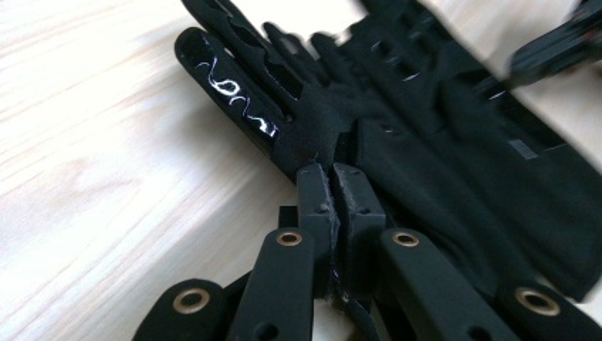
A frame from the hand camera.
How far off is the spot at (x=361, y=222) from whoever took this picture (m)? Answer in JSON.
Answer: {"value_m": 0.077}
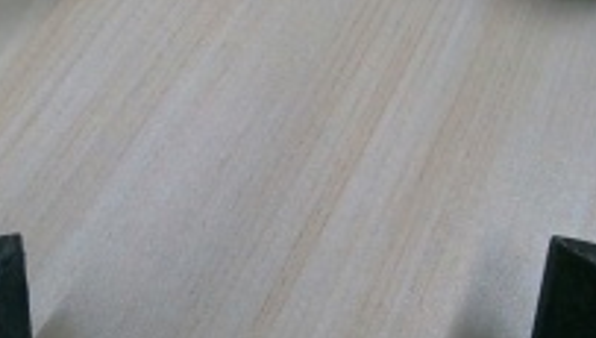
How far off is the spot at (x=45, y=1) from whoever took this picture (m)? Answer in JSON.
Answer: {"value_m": 0.140}
